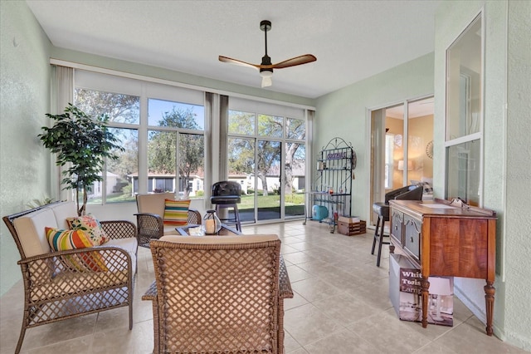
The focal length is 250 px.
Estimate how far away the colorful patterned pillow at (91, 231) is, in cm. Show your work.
Edge pixels: (68, 217), (105, 242)
Real size ≈ 42.1 cm
Apparent size = √((105 - 68)² + (242 - 217)²) = 45 px
Distance = focal length × real size / apparent size = 250 × 42.1 / 45 = 233.9 cm
